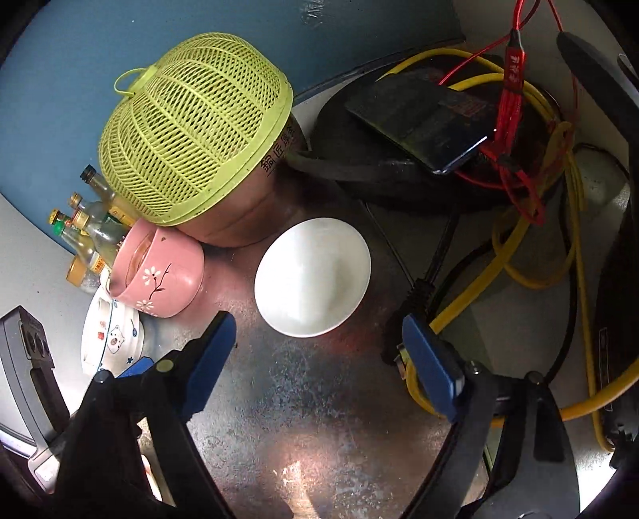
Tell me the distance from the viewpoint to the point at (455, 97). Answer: 12.9 cm
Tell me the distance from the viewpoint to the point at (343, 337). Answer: 21.4 cm
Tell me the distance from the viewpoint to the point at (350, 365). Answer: 19.9 cm
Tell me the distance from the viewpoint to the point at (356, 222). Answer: 27.1 cm
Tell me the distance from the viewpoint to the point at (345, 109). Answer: 20.8 cm
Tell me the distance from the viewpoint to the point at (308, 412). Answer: 19.1 cm
